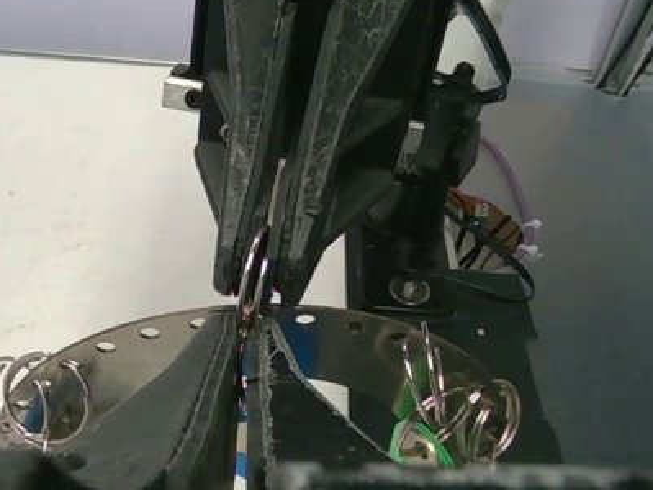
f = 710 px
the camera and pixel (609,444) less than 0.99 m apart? Yep.
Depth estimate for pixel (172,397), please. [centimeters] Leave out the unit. 9.5
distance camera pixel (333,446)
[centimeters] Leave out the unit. 8.0
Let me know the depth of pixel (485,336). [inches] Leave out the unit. 20.4
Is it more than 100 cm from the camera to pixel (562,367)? Nope.
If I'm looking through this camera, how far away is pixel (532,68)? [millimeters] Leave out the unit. 820
